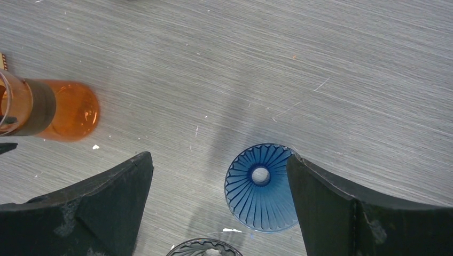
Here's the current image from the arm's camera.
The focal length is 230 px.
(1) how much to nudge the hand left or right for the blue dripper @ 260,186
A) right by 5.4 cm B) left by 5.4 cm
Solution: A
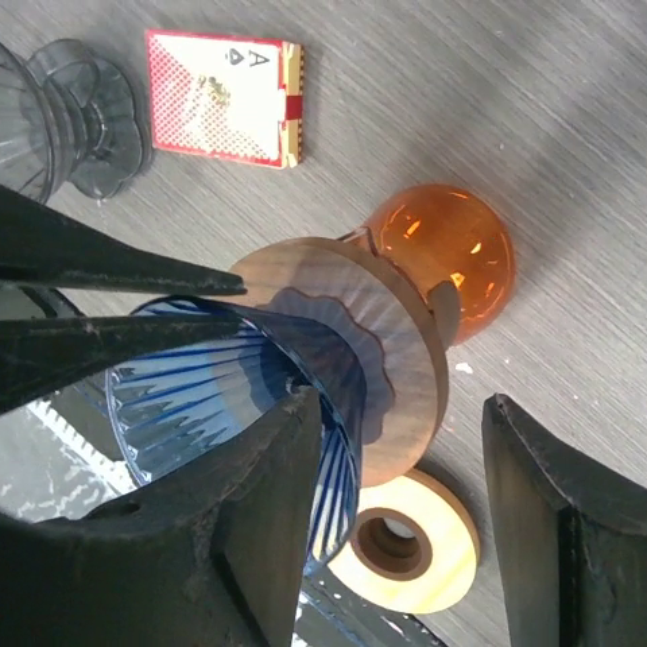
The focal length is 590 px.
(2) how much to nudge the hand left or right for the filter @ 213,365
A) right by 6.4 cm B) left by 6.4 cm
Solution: B
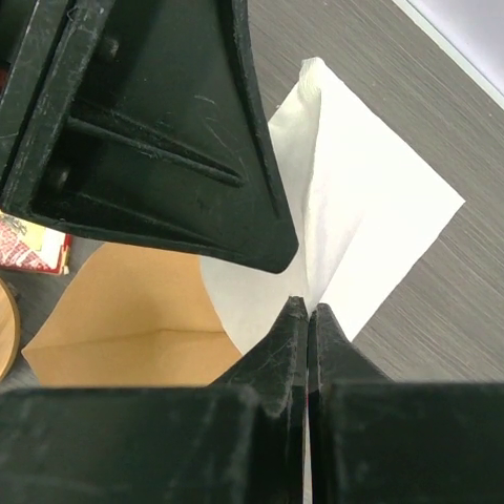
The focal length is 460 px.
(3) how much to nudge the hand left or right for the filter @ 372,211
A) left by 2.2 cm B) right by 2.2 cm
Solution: B
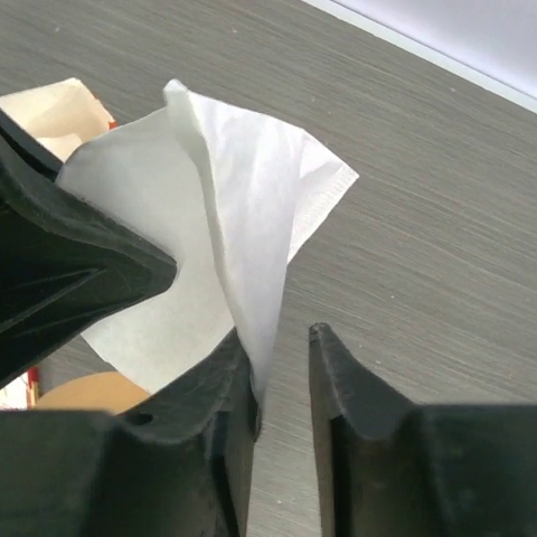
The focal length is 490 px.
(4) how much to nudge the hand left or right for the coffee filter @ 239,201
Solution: left by 1.1 cm
